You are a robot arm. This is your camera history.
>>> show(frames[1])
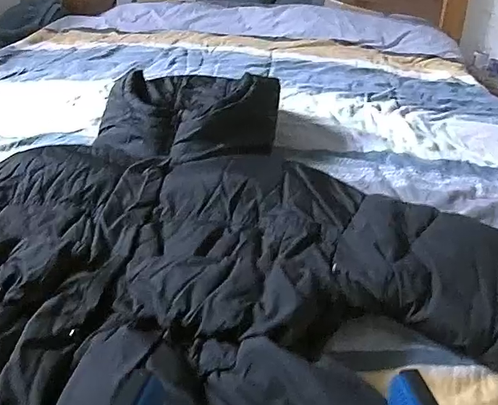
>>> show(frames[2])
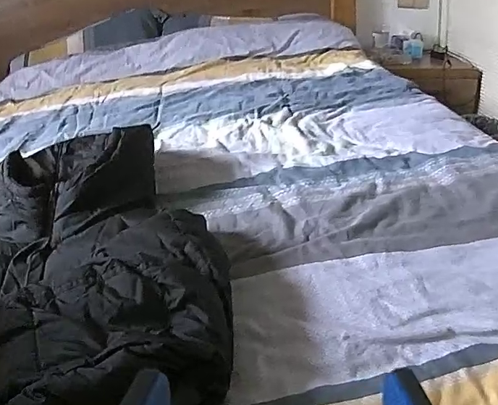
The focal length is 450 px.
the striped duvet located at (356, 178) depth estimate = 69.5 centimetres
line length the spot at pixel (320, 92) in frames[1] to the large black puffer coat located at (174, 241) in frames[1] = 70.3 centimetres
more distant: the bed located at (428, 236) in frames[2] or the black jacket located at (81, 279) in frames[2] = The bed
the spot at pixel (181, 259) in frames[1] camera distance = 41.9 centimetres
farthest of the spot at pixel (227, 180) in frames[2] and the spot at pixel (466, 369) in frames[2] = The spot at pixel (227, 180) in frames[2]
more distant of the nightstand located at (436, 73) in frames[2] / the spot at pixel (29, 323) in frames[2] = The nightstand located at (436, 73) in frames[2]
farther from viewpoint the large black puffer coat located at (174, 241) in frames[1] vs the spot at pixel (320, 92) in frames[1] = The spot at pixel (320, 92) in frames[1]
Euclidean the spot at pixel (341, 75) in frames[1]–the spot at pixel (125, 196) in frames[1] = 82.7 centimetres
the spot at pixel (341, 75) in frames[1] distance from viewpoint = 117.0 centimetres
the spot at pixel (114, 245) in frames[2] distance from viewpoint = 45.3 centimetres
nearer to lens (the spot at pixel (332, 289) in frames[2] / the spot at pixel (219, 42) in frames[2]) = The spot at pixel (332, 289) in frames[2]
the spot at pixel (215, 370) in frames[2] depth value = 35.3 centimetres
